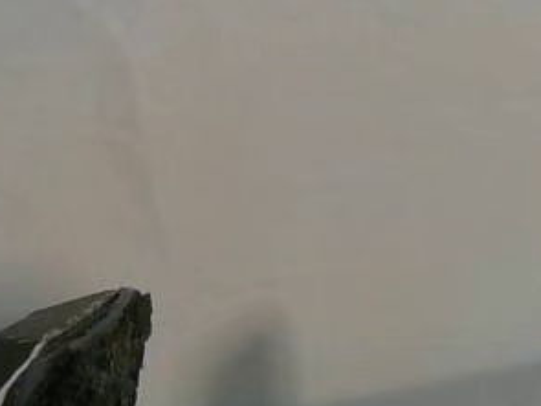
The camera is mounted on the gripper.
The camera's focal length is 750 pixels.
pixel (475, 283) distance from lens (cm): 21.6
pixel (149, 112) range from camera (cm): 23.3
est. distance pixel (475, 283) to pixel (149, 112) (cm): 11.1
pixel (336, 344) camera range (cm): 21.8
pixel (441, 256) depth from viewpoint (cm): 21.8
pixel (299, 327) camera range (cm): 21.9
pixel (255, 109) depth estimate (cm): 23.1
